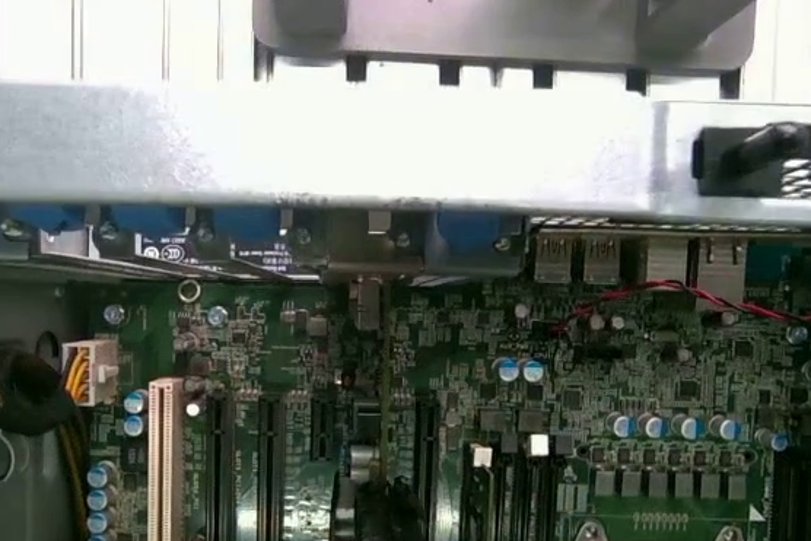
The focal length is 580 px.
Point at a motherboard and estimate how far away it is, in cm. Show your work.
Pixel: (569, 422)
Edge pixels: (93, 429), (774, 463)
Span in pixels = √((774 − 93)² + (463 − 429)²) = 682 px
Actual span ≈ 27.4 cm
Depth = focal length × actual span ÷ span in pixels = 580 × 27.4 ÷ 682 = 23.3 cm
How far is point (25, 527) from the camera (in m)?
0.202
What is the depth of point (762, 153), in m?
0.072
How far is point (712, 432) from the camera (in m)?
0.224
